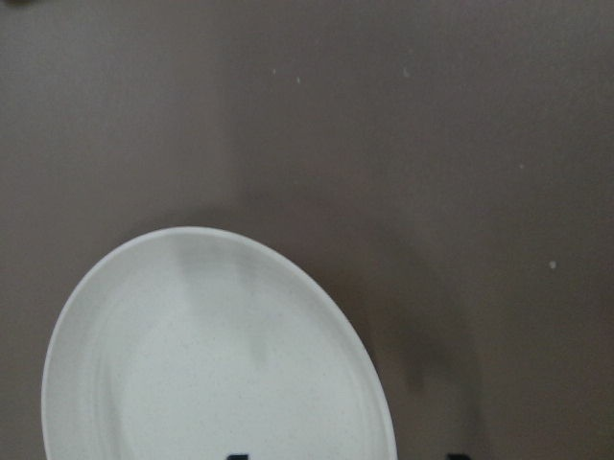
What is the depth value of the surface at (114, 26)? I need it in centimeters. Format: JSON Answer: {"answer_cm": 25.9}
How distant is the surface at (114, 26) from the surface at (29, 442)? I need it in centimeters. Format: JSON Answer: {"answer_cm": 27.1}
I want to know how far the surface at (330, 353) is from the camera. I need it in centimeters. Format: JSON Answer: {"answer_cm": 20.2}
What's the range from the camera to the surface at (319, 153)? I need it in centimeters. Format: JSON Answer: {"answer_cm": 21.3}
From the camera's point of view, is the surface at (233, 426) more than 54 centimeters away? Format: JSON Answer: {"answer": false}
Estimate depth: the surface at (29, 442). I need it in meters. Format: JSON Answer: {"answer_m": 0.290}
